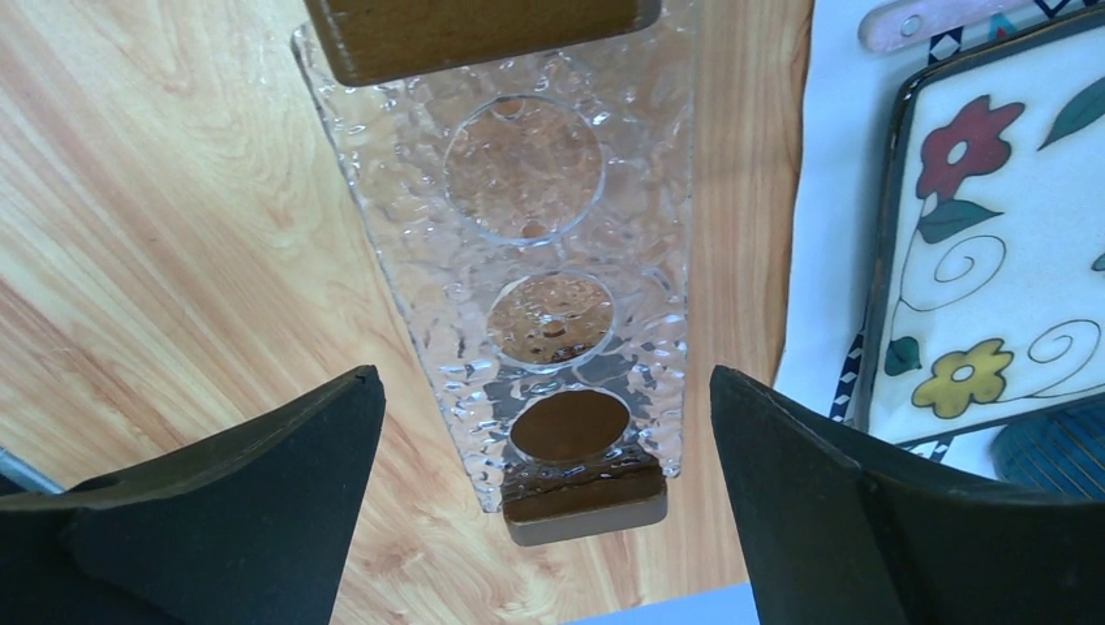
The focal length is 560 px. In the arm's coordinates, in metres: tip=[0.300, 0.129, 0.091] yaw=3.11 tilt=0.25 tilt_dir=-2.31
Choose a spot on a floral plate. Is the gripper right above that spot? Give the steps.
Floral plate: at (990, 248)
Going straight down, the gripper lands at: (498, 228)
Error right in the picture: about 0.199 m
Error up in the picture: about -0.018 m
Picture right, in the arm's axes = (cos(yaw), sin(yaw)) = (cos(3.11), sin(3.11)) = (-1.000, 0.032)
Picture up, in the arm's axes = (-sin(yaw), cos(yaw)) = (-0.032, -1.000)
Move = error right * picture right + error up * picture up = 0.199 * (-1.000, 0.032) + (-0.018) * (-0.032, -1.000) = (-0.198, 0.024) m
Goal = tip + move = (0.300, 0.129) + (-0.198, 0.024) = (0.102, 0.153) m
Distance to move = sqrt((-0.198)^2 + 0.024^2) = 0.199 m
Lined up (within 0.02 m)? 0.199 >= 0.02, so no
